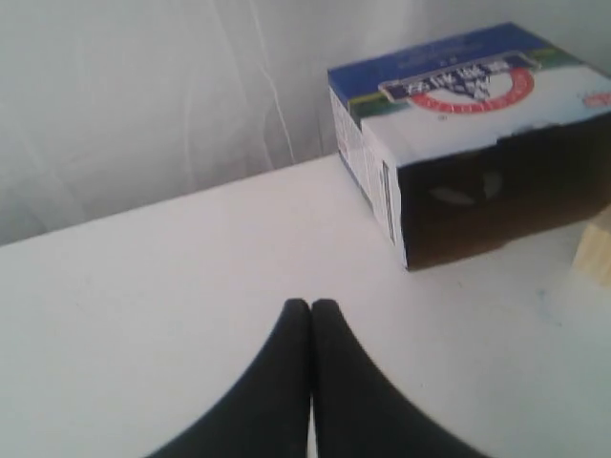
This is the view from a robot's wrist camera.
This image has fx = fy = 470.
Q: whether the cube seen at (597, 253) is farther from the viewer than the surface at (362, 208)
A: no
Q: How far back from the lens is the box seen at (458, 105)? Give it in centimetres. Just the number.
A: 44.8
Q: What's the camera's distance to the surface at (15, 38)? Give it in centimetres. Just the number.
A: 51.2
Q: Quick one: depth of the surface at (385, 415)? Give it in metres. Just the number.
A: 0.069
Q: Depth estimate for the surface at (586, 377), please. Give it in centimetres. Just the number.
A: 36.7
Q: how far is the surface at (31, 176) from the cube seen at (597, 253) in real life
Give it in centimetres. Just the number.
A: 64.7
